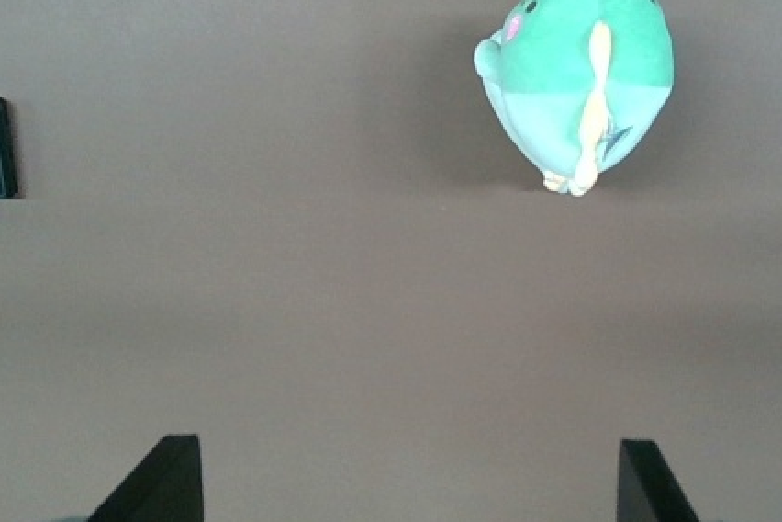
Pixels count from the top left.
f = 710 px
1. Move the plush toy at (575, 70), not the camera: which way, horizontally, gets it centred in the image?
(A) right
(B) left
B
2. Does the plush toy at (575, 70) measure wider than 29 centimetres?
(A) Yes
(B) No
B
